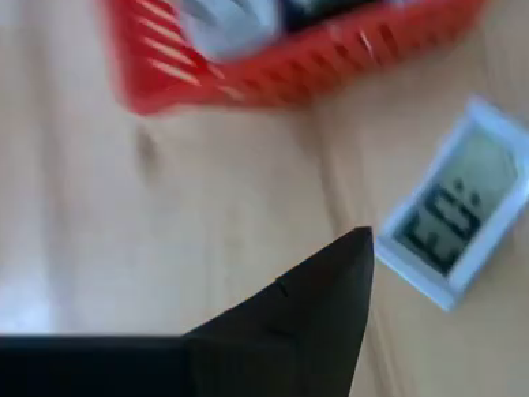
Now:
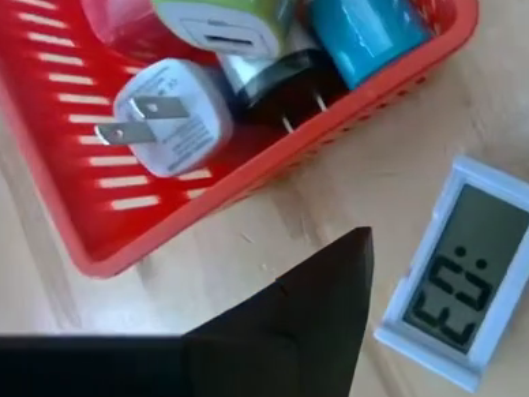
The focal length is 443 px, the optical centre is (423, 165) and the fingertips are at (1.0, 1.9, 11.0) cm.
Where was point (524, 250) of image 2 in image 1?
[514, 192]
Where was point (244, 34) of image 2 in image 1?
out of view
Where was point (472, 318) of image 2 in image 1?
[457, 246]
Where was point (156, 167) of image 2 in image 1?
[203, 45]
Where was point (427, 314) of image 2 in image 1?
[417, 237]
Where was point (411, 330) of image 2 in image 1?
[400, 248]
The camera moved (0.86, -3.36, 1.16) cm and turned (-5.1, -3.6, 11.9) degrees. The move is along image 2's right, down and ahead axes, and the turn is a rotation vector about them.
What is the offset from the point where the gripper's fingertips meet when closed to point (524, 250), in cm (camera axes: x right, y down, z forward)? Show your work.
Match in image 1: (514, 192)
Lens distortion: small
Corrected for the turn = (514, 192) rotated by (5.1, 3.6, -11.9) degrees = (543, 130)
Parallax in y = 130 − 250 = -120 px
Pixels from centre = 130 − 165 = -35 px
Depth = (focal length × move down − pixels from centre × move ahead) ÷ parallax = (443 × (-3.36) − (-35) × 1.16) ÷ (-120) = (-1488.48 − (-40.6)) ÷ (-120) = -1447.88 ÷ (-120) = 12.1 cm
Right of the camera = (x − centre x) × depth ÷ focal length = (524 − 423) × 12.1 ÷ 443 = 2.8 cm
Down from the camera = (y − centre y) × depth ÷ focal length = (250 − 165) × 12.1 ÷ 443 = 2.3 cm
From the fingertips = (right, down, depth) − fingertips = (2.8, 2.3, 12.1) − (1.0, 1.9, 11.0) = (1.8, 0.4, 1.1) cm
Between the fingers? maybe
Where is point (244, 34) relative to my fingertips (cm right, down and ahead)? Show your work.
Match in image 1: out of view, so can't triangulate
Depth ≈ 10.2 cm
Right of the camera = (x − centre x) × depth ÷ focal length = (244 − 423) × 10.2 ÷ 443 = -4.1 cm
Down from the camera = (y − centre y) × depth ÷ focal length = (34 − 165) × 10.2 ÷ 443 = -3.0 cm
From the fingertips = (right, down, depth) − fingertips = (-4.1, -3.0, 10.2) − (1.0, 1.9, 11.0) = (-5.1, -4.9, -0.8) cm
Between the fingers? no
